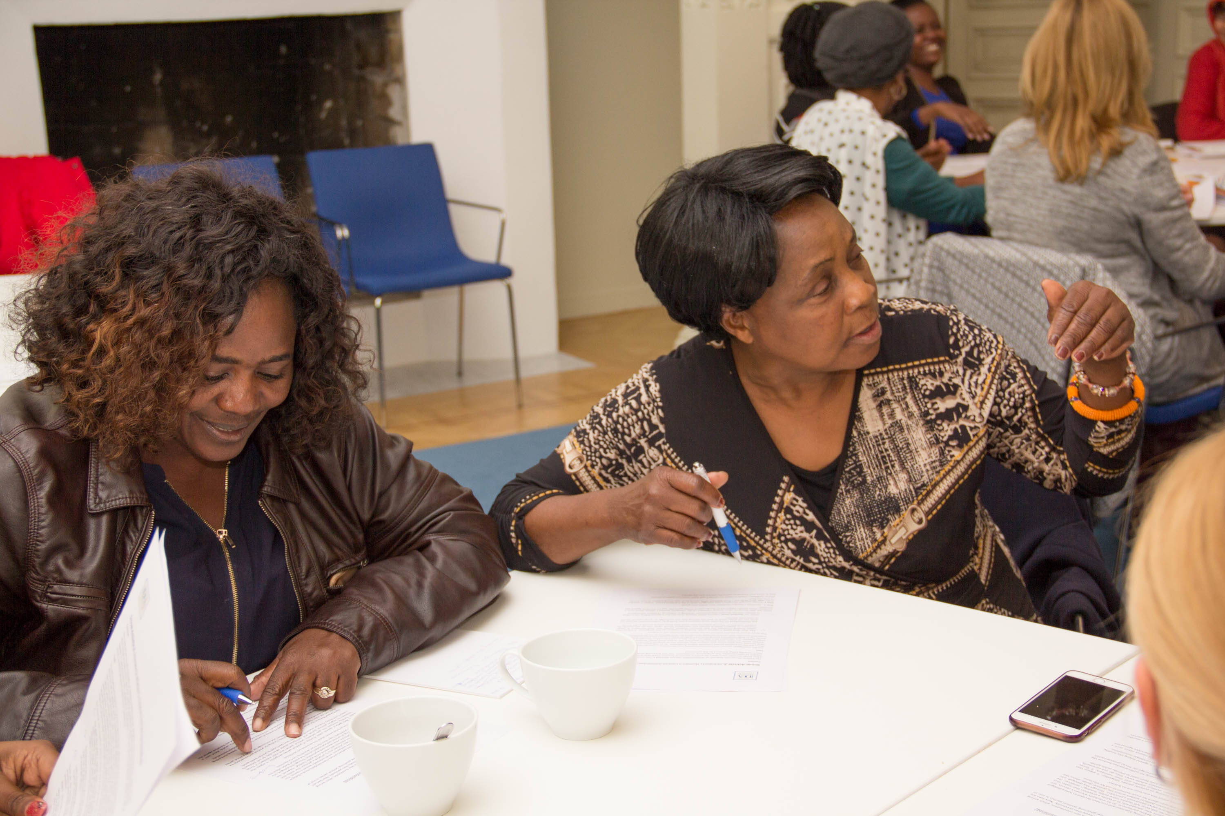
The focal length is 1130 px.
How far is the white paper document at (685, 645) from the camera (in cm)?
123.0
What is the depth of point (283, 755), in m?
1.021
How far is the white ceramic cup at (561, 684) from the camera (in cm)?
100.9
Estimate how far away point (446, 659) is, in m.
1.221
